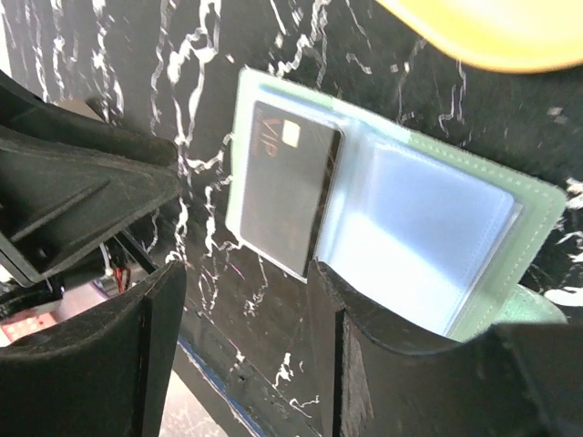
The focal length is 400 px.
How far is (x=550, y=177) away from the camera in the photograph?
0.141m

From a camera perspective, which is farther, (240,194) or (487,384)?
(240,194)

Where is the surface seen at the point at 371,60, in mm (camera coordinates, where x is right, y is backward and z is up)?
(33, -170, 67)

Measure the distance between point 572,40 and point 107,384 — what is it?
151mm

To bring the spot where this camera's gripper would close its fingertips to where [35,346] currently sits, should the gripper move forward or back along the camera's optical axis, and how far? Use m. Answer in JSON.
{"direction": "back", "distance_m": 0.082}

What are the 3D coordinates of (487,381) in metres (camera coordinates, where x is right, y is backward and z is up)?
(0.019, -0.039, -0.016)

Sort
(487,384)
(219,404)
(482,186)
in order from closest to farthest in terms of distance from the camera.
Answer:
(487,384), (482,186), (219,404)

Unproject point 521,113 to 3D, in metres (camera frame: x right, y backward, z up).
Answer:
(0.079, -0.141, 0.036)

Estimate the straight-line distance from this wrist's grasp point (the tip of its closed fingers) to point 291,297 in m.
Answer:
0.108

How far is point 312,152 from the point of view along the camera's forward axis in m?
0.187

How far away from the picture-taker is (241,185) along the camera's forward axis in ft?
0.750

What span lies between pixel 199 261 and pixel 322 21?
0.660 ft

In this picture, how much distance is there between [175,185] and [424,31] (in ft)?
0.428

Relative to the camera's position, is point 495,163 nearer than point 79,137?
Yes

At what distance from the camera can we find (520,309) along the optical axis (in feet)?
0.511

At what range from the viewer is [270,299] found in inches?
10.45

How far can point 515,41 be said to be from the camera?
12.8cm

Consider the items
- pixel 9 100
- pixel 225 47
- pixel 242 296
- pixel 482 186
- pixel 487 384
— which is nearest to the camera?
pixel 487 384

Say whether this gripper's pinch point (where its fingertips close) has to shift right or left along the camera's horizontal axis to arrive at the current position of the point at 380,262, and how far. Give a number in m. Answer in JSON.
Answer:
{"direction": "right", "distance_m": 0.059}

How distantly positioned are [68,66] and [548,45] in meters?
0.390

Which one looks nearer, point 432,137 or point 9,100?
point 432,137

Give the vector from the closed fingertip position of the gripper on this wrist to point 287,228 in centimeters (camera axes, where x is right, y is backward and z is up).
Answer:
(1.5, -6.6, 1.3)

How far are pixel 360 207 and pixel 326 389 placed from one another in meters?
0.093

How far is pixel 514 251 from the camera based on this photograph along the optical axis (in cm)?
14.8

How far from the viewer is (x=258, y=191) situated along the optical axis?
0.220 m

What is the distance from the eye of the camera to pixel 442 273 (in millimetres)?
166

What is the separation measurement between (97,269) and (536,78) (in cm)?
40.4
